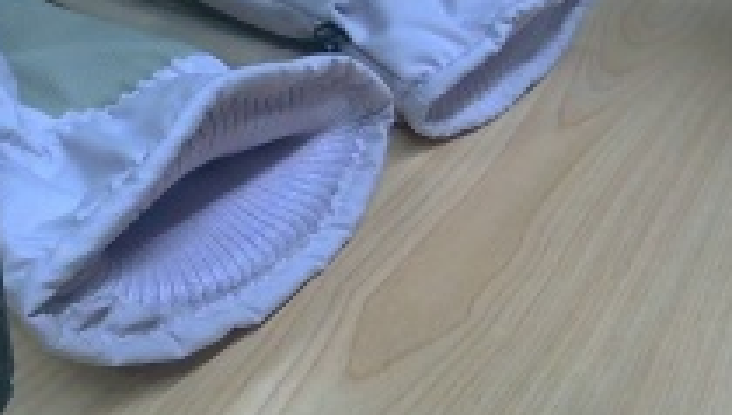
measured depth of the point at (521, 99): 11 inches
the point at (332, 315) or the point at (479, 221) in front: the point at (332, 315)
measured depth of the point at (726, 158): 10 inches
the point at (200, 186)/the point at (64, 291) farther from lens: the point at (200, 186)
